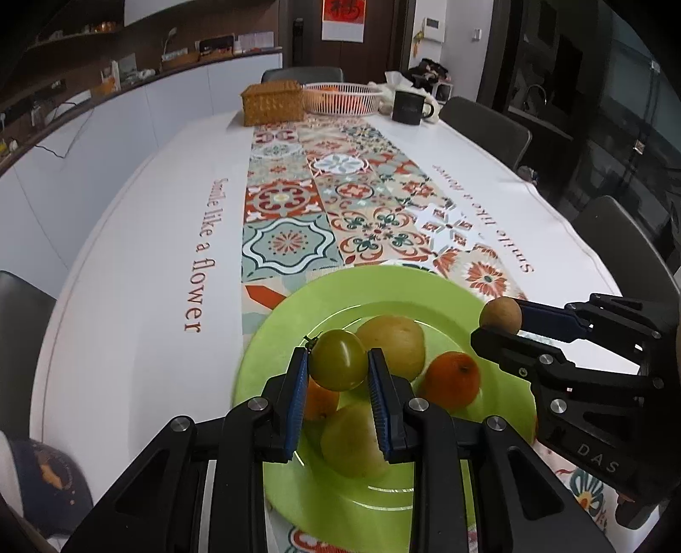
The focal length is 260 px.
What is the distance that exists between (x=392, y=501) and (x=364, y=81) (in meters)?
2.41

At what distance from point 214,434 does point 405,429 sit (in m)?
0.06

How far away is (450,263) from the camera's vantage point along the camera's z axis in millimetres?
261

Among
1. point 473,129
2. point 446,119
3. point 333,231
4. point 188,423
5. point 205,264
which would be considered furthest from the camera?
point 446,119

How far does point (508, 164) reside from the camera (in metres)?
0.51

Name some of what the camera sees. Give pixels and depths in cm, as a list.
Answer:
- green tomato [338, 360]: 10.4 cm
- brown fruit [499, 313]: 11.4 cm
- green plate [293, 315]: 19.0 cm

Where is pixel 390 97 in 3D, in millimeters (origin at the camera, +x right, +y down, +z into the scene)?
(159, -573, 618)

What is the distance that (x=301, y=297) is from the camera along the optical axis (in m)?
0.20

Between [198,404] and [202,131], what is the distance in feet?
2.35

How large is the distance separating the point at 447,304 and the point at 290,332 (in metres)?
0.13

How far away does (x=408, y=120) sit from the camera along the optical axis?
600 millimetres

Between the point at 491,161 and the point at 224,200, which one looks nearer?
the point at 224,200

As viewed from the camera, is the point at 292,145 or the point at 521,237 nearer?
the point at 521,237

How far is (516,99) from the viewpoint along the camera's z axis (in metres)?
1.57

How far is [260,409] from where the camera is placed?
0.247ft

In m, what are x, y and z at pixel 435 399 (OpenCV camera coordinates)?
(0.063, 0.071, 0.149)

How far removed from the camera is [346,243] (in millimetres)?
272

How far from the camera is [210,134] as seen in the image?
0.53 metres
